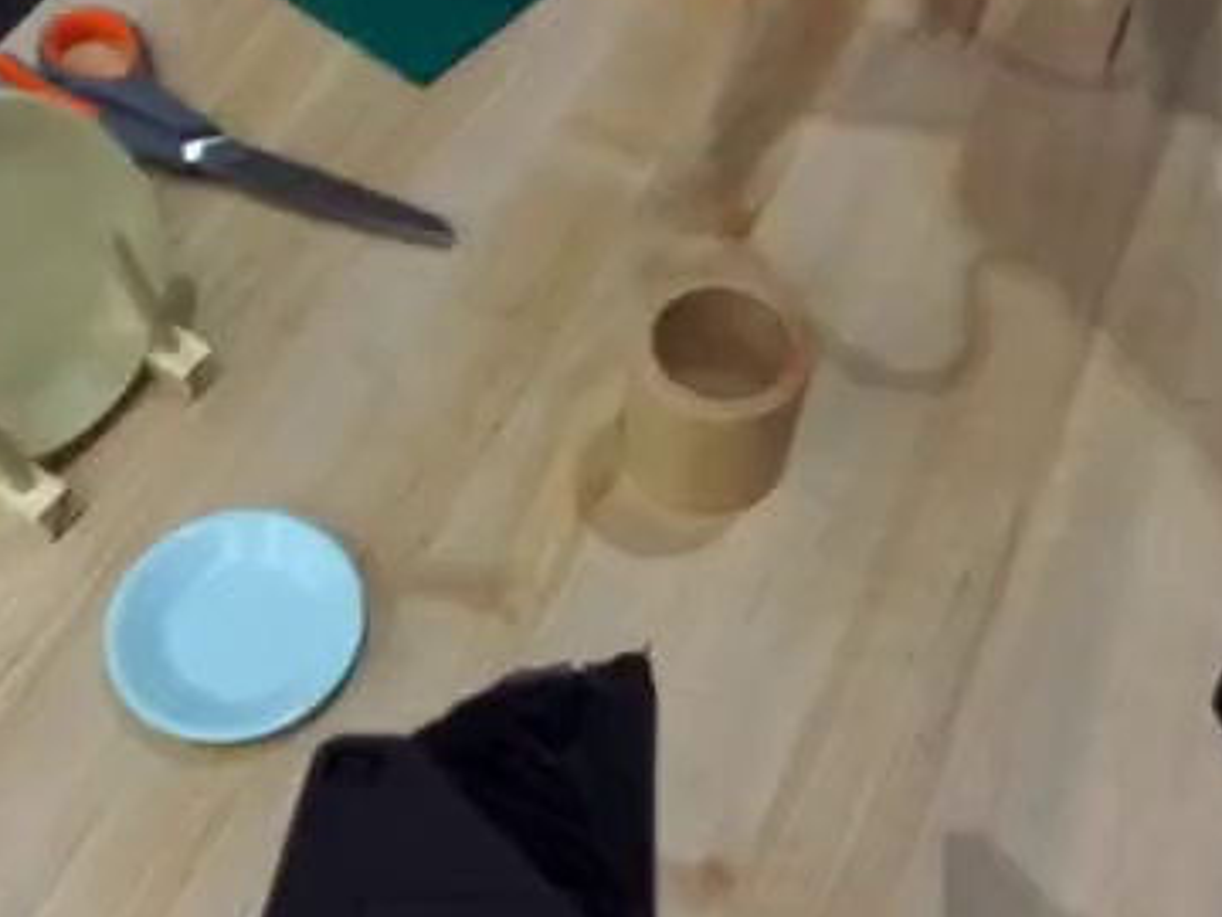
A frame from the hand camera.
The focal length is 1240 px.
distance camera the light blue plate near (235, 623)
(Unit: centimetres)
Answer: about 39.3 centimetres
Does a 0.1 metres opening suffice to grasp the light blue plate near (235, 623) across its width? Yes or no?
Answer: yes
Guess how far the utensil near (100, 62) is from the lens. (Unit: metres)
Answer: about 0.493 metres
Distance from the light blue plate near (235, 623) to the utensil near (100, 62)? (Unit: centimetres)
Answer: about 25.8 centimetres
